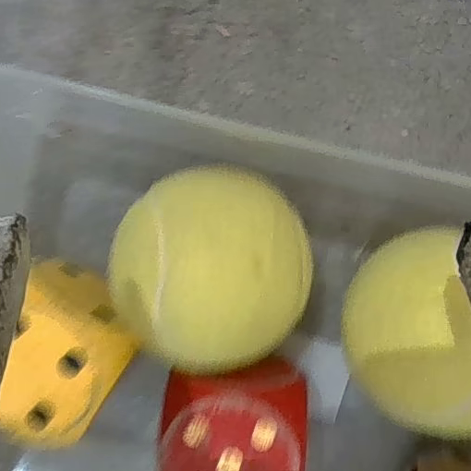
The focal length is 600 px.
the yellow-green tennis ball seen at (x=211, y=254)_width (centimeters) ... 6.2
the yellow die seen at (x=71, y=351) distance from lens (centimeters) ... 18.9
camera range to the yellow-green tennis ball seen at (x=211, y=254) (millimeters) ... 172
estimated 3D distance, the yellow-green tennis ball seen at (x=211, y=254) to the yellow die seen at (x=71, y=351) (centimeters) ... 5.6
